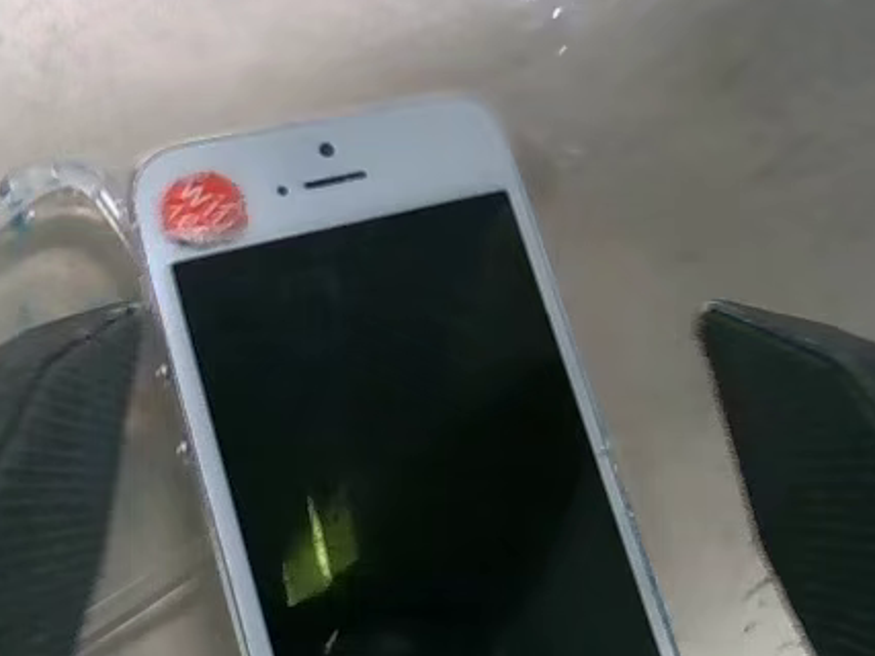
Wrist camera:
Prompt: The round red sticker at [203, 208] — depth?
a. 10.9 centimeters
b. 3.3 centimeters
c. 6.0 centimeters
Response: a

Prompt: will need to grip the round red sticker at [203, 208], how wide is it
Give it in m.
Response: 0.011 meters

